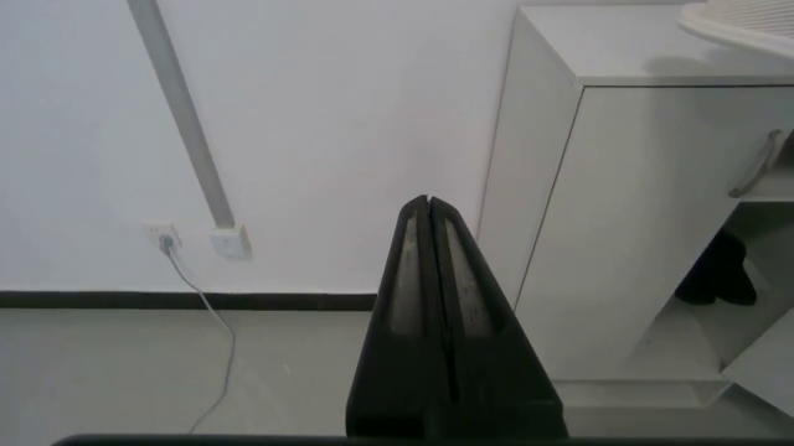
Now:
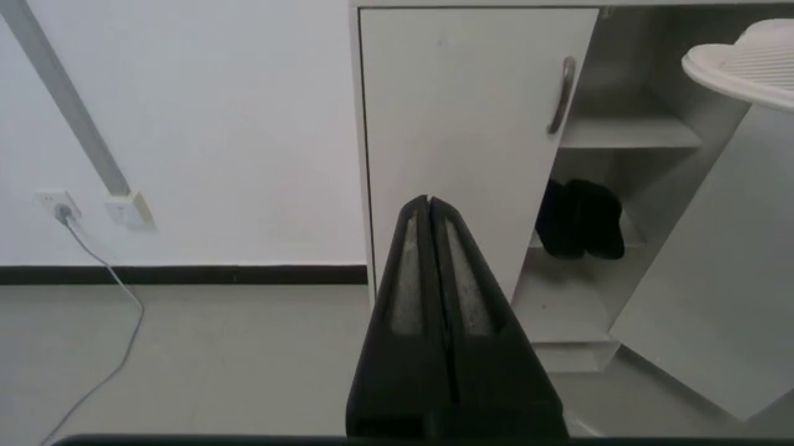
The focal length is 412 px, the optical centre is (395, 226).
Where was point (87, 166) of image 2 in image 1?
[198, 201]
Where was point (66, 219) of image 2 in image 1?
[168, 249]
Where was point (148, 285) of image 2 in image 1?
[235, 311]
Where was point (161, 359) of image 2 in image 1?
[261, 389]
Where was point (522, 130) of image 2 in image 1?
[705, 194]
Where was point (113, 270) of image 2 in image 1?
[205, 297]
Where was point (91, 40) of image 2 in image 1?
[228, 85]
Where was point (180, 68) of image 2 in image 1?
[310, 111]
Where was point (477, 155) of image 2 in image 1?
[651, 216]
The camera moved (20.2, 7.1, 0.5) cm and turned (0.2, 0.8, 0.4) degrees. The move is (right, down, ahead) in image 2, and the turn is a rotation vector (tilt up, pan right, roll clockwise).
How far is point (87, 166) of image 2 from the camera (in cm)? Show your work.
Match in image 1: (198, 201)
Lens distortion: small
With the camera's turn undone = (198, 201) rotated by (-0.2, -0.8, -0.4) degrees = (191, 204)
Disparity in x = 191 - 87 = 104 px
Pixels from centre = 191 - 395 = -204 px
Depth = (focal length * move right - pixels from centre * move ahead) / disparity = (412 * 20.2 - (-204) * 0.5) / 104 = (8322.4 - (-102)) / 104 = 8424.4 / 104 = 81.0 cm
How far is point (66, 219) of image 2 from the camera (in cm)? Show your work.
Match in image 1: (168, 249)
Lens distortion: small
With the camera's turn undone = (168, 249) rotated by (-0.2, -0.8, -0.4) degrees = (161, 252)
Disparity in x = 161 - 66 = 95 px
Pixels from centre = 161 - 395 = -234 px
Depth = (focal length * move right - pixels from centre * move ahead) / disparity = (412 * 20.2 - (-234) * 0.5) / 95 = (8322.4 - (-117)) / 95 = 8439.4 / 95 = 88.8 cm
